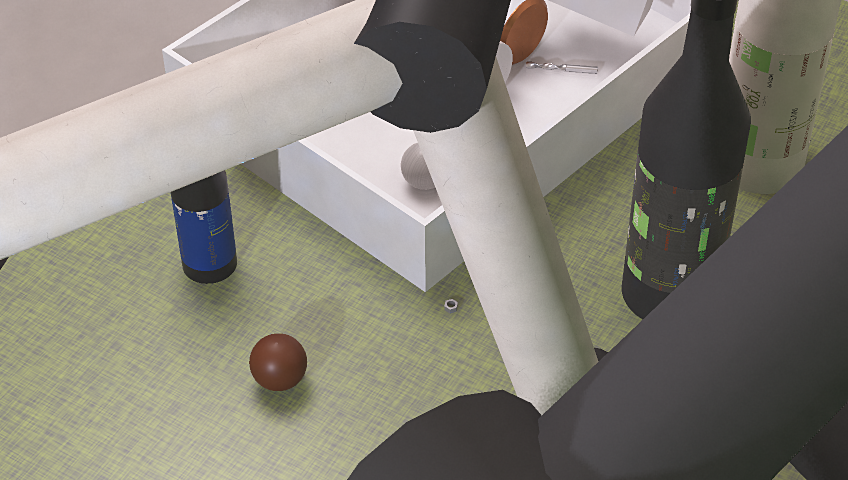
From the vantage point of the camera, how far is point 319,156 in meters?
1.336

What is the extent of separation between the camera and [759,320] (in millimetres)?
671

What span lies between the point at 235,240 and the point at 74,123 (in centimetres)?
59.2

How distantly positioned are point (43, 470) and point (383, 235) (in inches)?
12.39

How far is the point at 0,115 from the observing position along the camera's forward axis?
8.983 ft

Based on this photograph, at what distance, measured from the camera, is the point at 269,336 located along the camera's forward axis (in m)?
1.254

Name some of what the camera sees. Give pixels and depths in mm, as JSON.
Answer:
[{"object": "ball", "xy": [278, 362], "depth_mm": 1240}, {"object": "bottle", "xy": [686, 162], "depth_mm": 1184}]

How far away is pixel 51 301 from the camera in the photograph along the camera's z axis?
4.369 feet

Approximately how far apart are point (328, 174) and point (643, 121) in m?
0.272

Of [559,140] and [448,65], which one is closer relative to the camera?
[448,65]

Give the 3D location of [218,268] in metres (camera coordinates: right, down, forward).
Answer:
(-0.161, 0.022, 1.334)

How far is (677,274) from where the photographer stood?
1266 mm

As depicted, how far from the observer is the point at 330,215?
4.515 feet

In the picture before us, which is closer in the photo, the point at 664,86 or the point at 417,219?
the point at 664,86

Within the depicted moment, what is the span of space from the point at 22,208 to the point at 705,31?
525mm

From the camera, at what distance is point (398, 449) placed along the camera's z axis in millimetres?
657

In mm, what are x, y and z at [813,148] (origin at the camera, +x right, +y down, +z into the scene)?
(330, -78, 1447)

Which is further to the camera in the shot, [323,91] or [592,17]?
[592,17]
